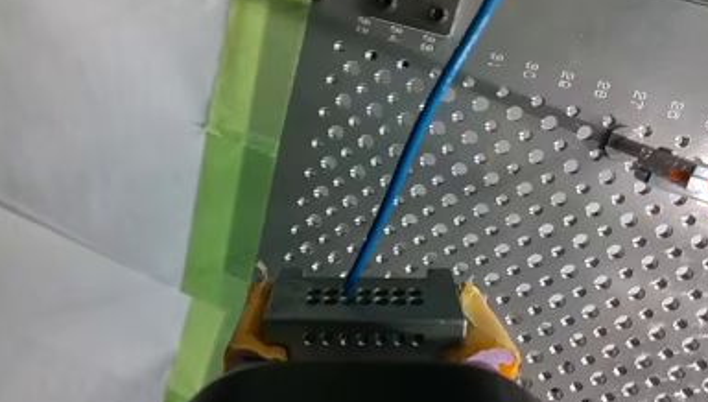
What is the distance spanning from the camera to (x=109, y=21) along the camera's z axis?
37.4cm

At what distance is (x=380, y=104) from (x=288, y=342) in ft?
0.81

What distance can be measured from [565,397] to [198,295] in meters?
0.26

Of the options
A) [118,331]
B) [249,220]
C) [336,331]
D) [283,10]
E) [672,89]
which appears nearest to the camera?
[336,331]

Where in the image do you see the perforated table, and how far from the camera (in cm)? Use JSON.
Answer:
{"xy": [519, 264], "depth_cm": 34.0}

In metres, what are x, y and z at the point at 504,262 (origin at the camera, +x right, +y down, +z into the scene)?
(0.093, 0.038, 0.342)

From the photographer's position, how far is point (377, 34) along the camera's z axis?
0.33 m

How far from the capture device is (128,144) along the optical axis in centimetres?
38.8

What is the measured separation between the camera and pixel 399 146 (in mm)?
342

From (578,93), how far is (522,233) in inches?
3.39

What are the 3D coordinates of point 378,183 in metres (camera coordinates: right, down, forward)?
(0.016, -0.011, 0.351)

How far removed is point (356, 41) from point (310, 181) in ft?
0.30

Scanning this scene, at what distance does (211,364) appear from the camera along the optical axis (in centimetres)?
40.7

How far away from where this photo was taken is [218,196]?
378 millimetres

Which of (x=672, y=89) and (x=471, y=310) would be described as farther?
(x=672, y=89)

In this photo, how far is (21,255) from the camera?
0.43 metres

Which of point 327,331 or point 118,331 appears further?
point 118,331

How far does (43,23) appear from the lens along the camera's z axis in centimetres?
38.7
